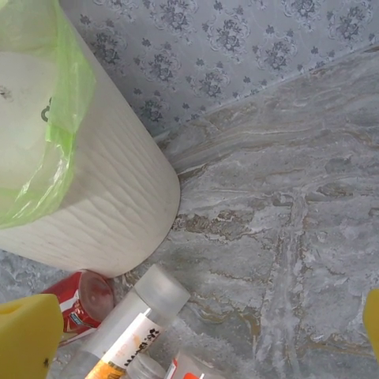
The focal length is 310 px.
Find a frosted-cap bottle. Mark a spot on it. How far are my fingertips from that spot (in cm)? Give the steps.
Where the fingertips would meet: at (212, 306), depth ~ 9.3 cm
Frosted-cap bottle: at (133, 324), depth ~ 32.0 cm
Ahead = object depth - fingertip depth = 32.0 - 9.3 = 22.7 cm
Right of the fingertips ~ -8.0 cm
Down from the fingertips ~ 10.5 cm
Distance = sqrt(ahead**2 + right**2 + down**2) = sqrt(22.7**2 + (-8.0)**2 + 10.5**2) = 26.3 cm
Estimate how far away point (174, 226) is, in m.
0.432
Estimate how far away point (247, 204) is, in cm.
40.4
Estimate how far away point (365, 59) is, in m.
0.458
